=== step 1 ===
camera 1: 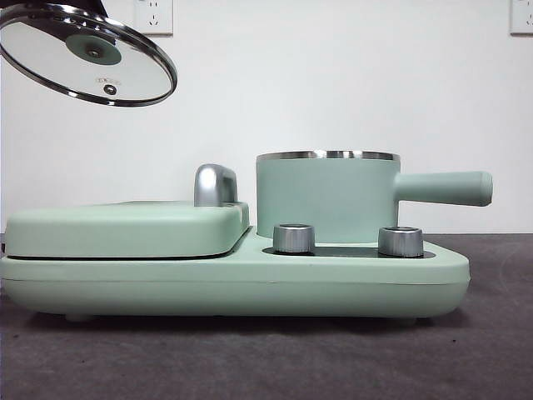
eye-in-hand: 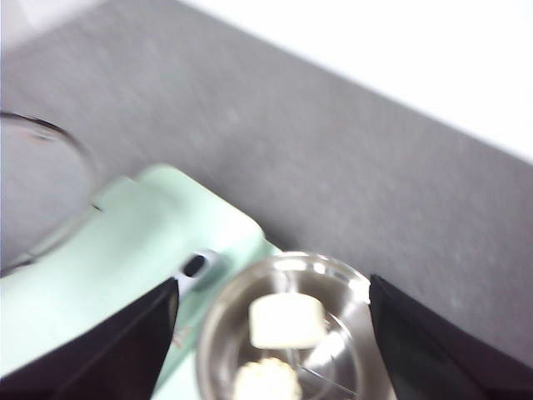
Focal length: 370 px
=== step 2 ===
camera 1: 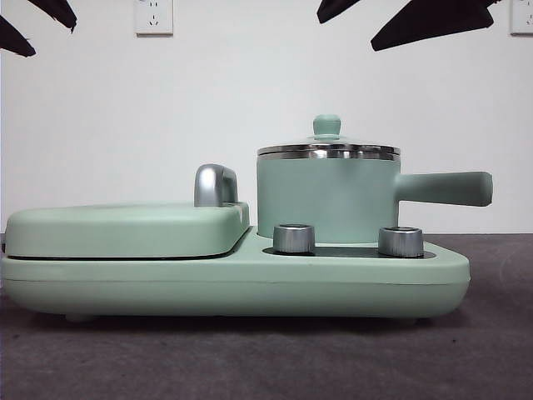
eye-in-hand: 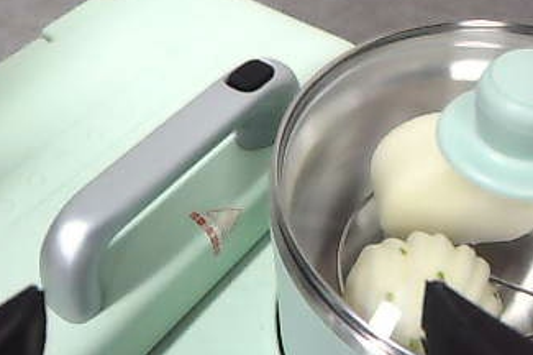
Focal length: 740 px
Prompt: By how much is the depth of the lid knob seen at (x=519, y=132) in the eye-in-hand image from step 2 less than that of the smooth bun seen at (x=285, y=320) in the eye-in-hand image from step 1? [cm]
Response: 8.7

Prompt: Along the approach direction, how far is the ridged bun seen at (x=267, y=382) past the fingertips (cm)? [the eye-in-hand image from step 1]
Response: 10.6

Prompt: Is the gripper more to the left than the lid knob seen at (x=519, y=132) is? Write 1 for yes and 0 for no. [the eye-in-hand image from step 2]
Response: 1

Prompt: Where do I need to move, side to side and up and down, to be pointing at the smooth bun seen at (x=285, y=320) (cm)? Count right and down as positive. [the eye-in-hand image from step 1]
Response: 1.0, 12.7

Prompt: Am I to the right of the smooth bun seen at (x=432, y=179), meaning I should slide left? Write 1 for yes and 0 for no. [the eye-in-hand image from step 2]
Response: 0

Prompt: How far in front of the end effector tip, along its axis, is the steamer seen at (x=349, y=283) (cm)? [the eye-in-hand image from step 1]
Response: 14.9

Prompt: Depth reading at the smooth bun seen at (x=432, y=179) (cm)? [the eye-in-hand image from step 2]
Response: 27.7

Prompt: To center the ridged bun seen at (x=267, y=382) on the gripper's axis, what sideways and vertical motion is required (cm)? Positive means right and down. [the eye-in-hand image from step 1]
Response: -0.5, 15.4

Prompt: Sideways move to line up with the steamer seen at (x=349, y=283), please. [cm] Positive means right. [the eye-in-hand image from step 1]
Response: 6.0

